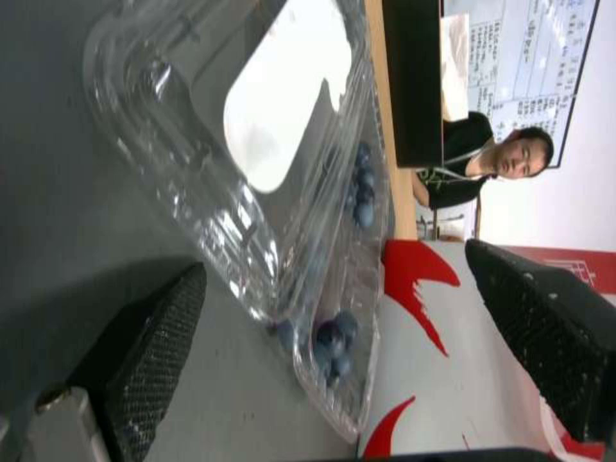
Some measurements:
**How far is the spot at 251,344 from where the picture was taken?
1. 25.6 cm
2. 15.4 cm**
2.

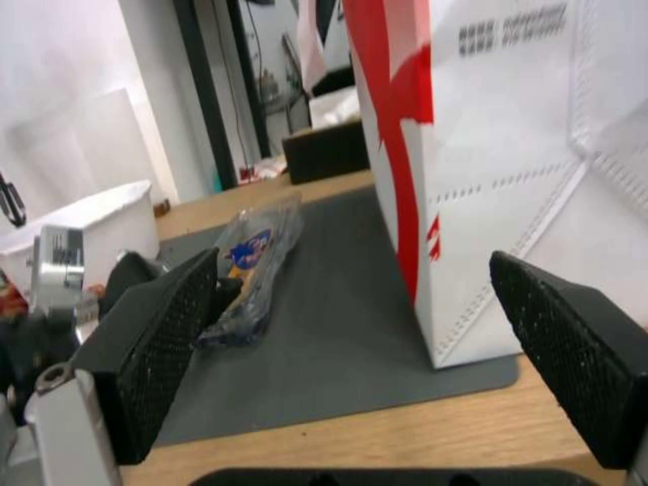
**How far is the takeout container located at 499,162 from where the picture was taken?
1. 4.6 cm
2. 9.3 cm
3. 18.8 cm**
3.

